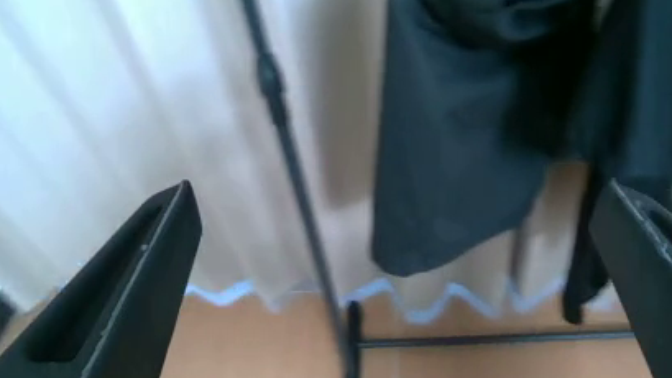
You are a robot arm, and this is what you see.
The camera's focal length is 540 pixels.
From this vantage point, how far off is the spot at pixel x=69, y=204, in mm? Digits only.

1215

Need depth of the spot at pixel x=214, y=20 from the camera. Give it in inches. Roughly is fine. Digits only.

36

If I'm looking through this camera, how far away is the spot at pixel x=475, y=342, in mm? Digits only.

1262

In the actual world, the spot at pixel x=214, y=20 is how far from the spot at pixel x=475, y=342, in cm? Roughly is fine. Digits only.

92

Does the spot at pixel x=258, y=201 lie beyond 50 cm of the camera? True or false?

True

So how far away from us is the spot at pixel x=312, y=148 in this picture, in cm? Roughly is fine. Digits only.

104

